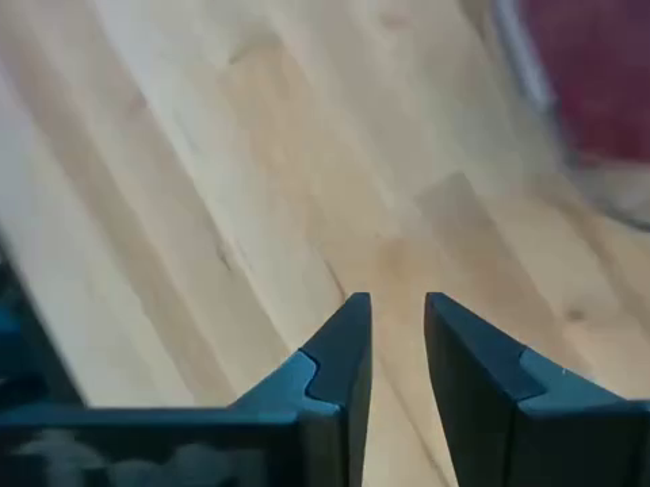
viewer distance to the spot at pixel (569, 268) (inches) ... 8
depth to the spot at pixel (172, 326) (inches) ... 11
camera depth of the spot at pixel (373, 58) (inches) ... 9
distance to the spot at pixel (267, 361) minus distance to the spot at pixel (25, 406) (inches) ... -2
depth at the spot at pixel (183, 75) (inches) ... 11
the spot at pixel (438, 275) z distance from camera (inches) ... 9
